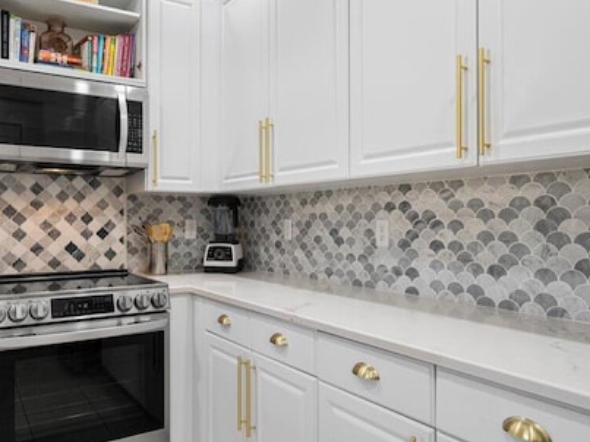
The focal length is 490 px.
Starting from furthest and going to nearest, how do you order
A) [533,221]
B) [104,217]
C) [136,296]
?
[104,217] → [136,296] → [533,221]

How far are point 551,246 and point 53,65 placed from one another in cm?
222

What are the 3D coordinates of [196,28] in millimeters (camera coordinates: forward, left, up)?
(2618, 540, 1051)

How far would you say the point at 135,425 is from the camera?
2.11 metres

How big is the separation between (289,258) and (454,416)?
1.59 metres

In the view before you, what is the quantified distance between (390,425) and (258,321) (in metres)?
0.67

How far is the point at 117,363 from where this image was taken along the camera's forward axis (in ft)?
6.76

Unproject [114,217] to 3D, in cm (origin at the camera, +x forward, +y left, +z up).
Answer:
(270, 104, 2)

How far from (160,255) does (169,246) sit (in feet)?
0.53

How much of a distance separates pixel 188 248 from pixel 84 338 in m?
1.07

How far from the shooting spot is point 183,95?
8.50ft

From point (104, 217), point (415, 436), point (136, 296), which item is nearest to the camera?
point (415, 436)

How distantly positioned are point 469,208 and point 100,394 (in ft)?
5.47

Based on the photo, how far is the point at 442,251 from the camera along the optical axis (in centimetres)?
195

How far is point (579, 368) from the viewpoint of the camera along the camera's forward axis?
110 cm

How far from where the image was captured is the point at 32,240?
2421 millimetres

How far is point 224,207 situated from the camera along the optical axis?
2928mm

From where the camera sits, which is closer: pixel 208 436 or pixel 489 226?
pixel 489 226

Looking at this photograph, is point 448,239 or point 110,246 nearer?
point 448,239

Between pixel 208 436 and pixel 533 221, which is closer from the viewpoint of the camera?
pixel 533 221

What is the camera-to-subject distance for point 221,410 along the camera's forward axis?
6.84 feet

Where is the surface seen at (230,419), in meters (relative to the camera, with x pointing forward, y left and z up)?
(2.02, 0.27, -0.83)

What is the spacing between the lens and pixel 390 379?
4.36 feet
